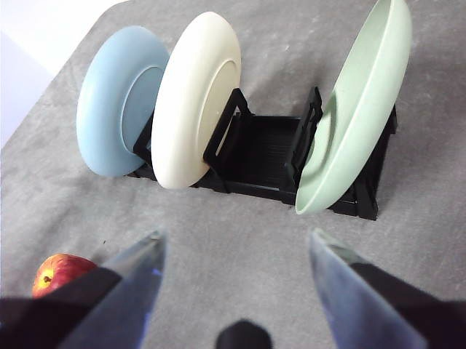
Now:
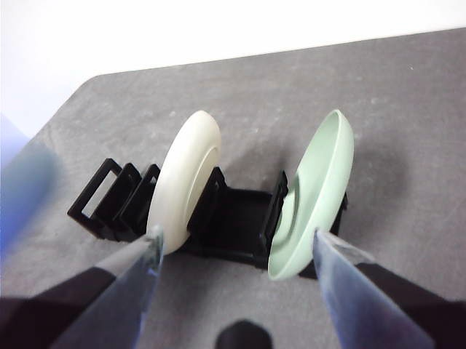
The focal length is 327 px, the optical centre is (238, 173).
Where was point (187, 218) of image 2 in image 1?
[201, 146]
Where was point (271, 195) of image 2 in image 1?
[300, 119]
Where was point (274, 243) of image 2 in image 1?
[304, 174]
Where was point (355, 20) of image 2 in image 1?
out of view
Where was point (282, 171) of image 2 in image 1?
[314, 88]
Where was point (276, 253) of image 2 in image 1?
[306, 186]
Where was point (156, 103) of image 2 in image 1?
[174, 27]
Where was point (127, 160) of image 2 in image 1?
hidden
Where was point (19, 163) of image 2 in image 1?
[43, 102]
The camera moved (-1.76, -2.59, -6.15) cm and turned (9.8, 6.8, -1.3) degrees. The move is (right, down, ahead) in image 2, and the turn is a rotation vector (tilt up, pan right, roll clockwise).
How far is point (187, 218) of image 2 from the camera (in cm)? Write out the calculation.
Same point in image 1: (201, 146)
Lens distortion: small
Corrected for the turn = (201, 146) rotated by (-9.8, -6.8, 1.3) degrees = (161, 201)
Parallax in x = 161 − 187 = -26 px
Pixels from centre = 161 − 238 = -77 px
Depth = (focal length × move right − pixels from centre × move ahead) / parallax = (327 × (-1.76) − (-77) × (-6.15)) / (-26) = (-575.52 − 473.55) / (-26) = -1049.07 / (-26) = 40.3 cm
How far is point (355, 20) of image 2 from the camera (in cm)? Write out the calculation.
Same point in image 1: out of view, so can't triangulate
Estimated depth ≈ 65.7 cm
